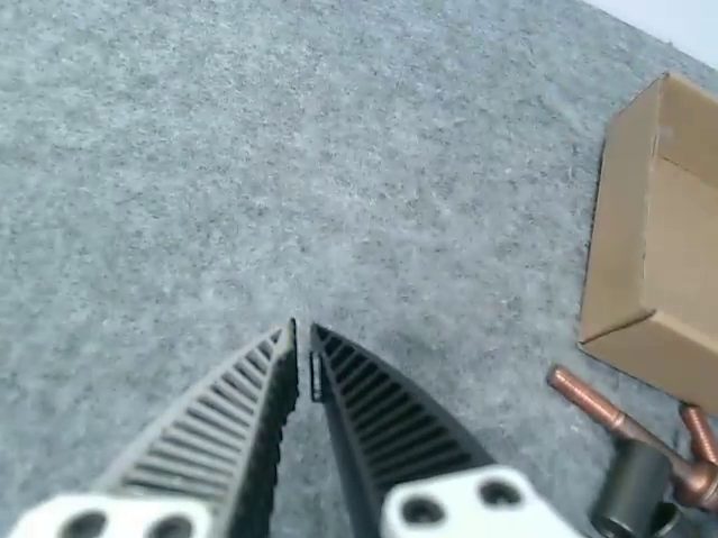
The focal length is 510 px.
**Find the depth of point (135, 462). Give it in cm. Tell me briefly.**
Point (135, 462) appears at a camera distance of 8 centimetres.

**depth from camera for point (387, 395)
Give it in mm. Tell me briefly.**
Point (387, 395) sits 105 millimetres from the camera.

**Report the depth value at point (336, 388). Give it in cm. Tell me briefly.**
The camera is separated from point (336, 388) by 11 centimetres.

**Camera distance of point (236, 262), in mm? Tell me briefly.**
Relative to the camera, point (236, 262) sits at a depth of 228 millimetres.

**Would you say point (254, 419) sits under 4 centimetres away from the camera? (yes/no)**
no

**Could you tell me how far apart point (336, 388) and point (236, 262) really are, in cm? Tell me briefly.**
The estimated distance from point (236, 262) to point (336, 388) is 13 centimetres.

